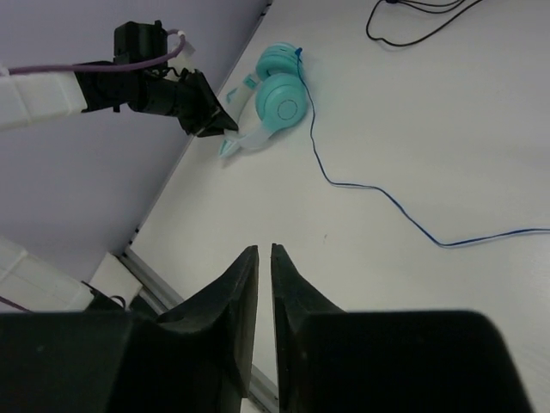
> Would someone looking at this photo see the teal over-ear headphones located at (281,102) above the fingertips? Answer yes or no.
yes
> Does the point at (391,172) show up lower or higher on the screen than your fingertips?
higher
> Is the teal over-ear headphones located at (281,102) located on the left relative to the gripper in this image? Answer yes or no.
no
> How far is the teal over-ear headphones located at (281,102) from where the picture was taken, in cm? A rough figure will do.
52
